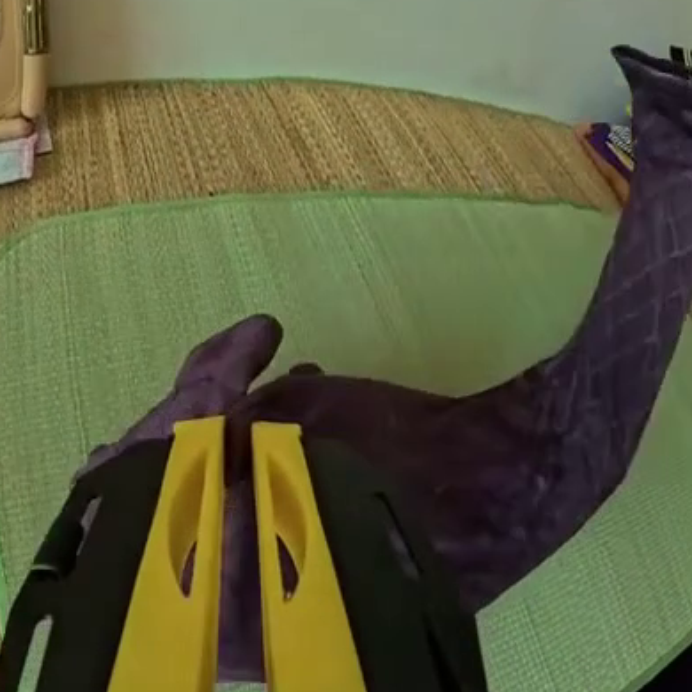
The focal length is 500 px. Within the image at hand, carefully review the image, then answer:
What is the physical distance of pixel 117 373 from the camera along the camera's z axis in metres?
0.464

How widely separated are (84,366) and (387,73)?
0.787 meters

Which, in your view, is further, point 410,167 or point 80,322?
point 410,167

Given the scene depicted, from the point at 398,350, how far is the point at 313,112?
0.461 m

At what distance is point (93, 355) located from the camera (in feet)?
1.525

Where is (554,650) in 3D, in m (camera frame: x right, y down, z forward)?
(0.244, 0.313, 0.458)

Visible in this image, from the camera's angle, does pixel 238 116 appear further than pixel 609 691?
Yes

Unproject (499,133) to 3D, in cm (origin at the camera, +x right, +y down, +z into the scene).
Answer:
(32.9, -44.6, 100.5)

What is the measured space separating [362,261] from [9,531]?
51.3 cm

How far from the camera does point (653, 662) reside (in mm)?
496

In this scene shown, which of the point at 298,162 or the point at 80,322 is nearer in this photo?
the point at 80,322

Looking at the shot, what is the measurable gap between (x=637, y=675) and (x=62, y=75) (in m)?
1.155

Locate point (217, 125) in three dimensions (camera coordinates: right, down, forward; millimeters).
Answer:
(-181, -342, 715)

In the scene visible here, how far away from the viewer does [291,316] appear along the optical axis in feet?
1.865

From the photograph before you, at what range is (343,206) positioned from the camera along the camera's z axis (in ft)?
2.293

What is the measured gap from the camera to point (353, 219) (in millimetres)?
693

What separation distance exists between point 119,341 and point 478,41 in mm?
895

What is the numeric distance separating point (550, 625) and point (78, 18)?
39.14 inches

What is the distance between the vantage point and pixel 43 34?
49.9 centimetres

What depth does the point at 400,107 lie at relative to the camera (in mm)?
912

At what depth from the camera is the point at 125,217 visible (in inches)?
22.38
